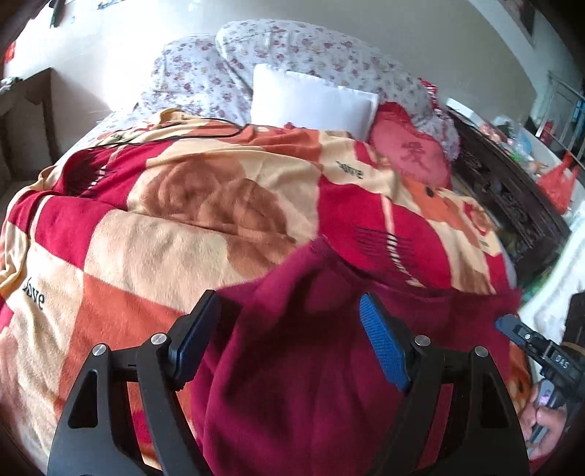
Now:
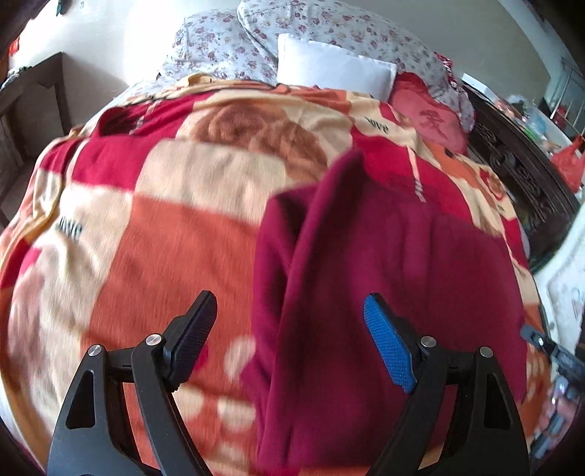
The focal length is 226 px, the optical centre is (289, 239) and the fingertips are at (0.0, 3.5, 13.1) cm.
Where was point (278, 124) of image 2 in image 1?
[233, 183]
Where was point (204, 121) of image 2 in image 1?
[155, 182]
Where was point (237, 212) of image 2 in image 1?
[175, 306]
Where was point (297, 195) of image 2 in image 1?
[233, 295]
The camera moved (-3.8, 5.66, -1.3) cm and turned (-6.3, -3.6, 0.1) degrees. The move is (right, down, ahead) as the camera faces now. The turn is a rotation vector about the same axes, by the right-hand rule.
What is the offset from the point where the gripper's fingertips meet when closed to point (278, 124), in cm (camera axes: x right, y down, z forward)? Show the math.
Same point in image 1: (233, 183)
Lens distortion: too large to triangulate
Estimated depth ≈ 27.4 cm
Right of the camera ≈ -1.5 cm
Down from the camera ≈ -15.4 cm
From the fingertips = (right, down, depth) − fingertips = (-1.5, -15.4, 27.4) − (0.0, 3.5, 13.1) = (-1.5, -18.9, 14.3) cm
Between the fingers? no
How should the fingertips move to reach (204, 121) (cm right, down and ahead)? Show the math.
Same point in image 1: (155, 182)
Lens distortion: too large to triangulate
Estimated depth ≈ 24.4 cm
Right of the camera ≈ -10.8 cm
Down from the camera ≈ -15.1 cm
From the fingertips = (right, down, depth) − fingertips = (-10.8, -15.1, 24.4) − (0.0, 3.5, 13.1) = (-10.8, -18.6, 11.3) cm
Between the fingers? no
